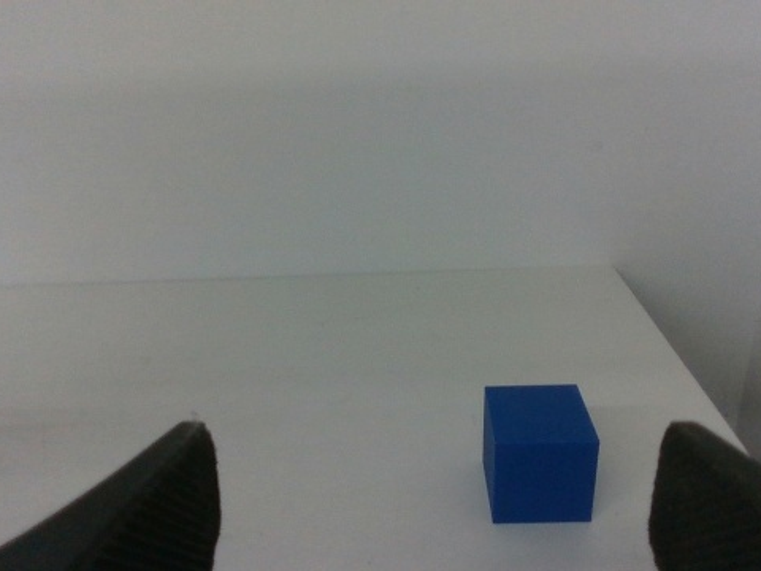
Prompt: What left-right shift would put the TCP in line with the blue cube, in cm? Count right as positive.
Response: 6.1

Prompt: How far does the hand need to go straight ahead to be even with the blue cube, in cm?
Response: 19.2

